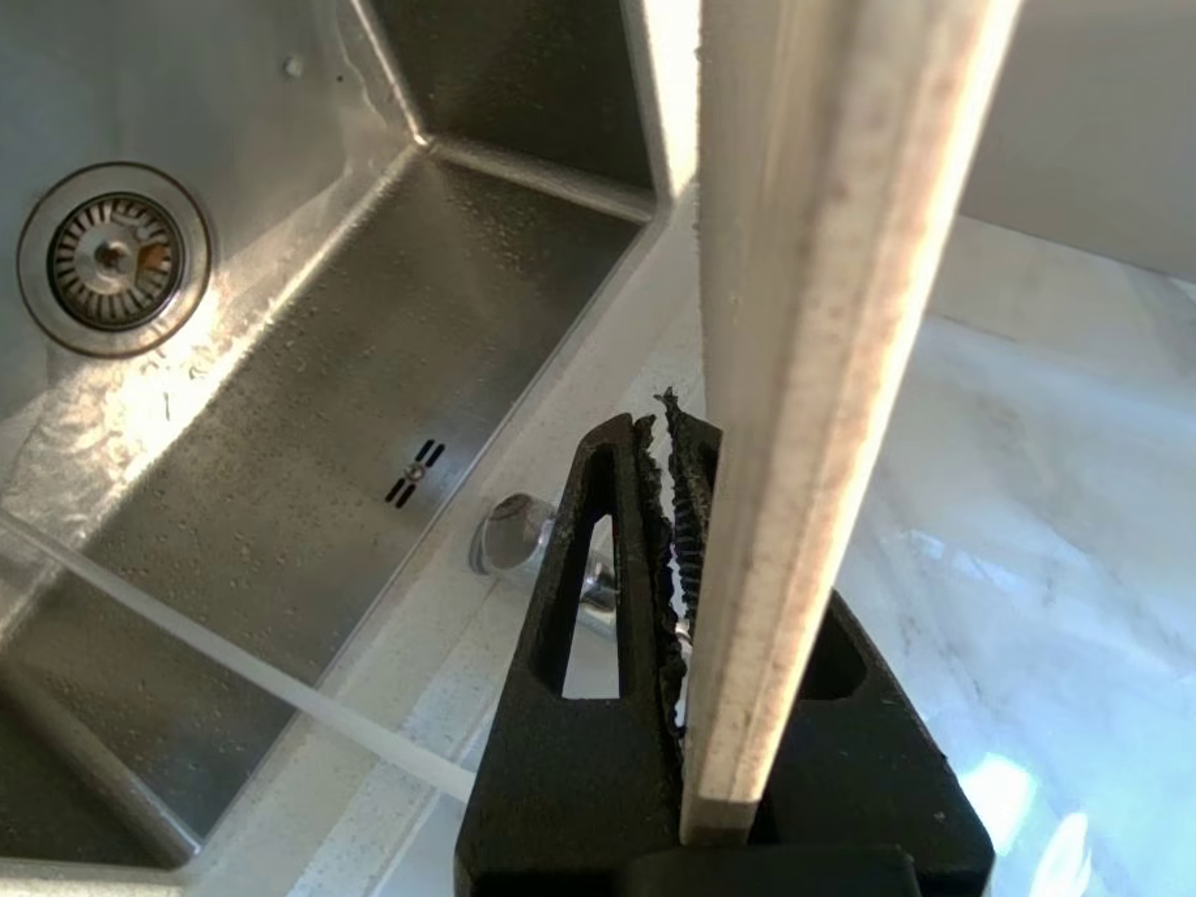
The round drain near 112,243 is approximately 10.9 centimetres in width.
